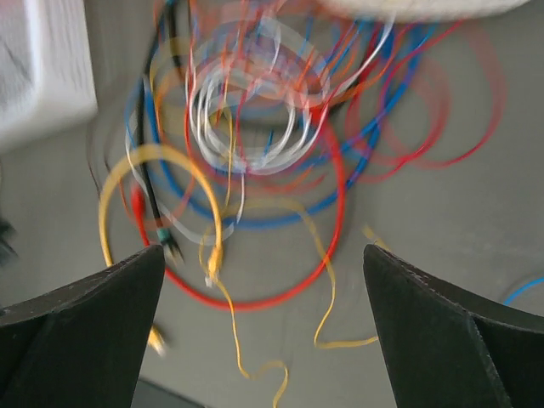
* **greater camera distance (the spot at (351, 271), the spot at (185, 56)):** the spot at (185, 56)
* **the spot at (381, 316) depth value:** 12.7 centimeters
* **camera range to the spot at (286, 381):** 33.0 centimeters
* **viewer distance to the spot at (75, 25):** 39.2 centimeters
